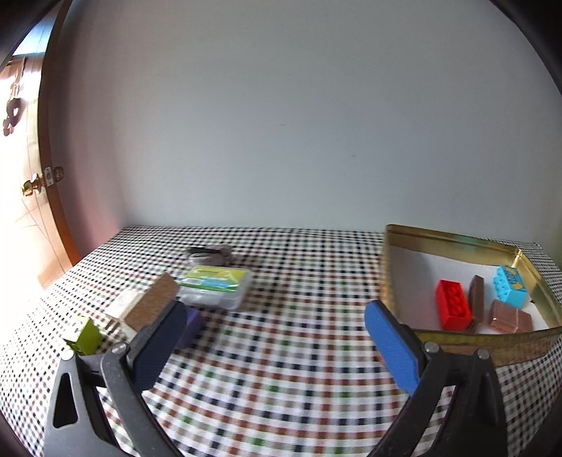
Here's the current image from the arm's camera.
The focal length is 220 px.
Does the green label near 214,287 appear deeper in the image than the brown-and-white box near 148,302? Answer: Yes.
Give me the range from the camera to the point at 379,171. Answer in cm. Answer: About 32.3 centimeters from the camera.
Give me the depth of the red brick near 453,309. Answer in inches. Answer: Roughly 6.0 inches from the viewpoint.
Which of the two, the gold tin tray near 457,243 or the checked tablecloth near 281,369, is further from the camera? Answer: The gold tin tray is farther.
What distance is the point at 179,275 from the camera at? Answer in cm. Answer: Roughly 29.1 centimeters from the viewpoint.
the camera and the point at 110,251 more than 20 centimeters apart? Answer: Yes.
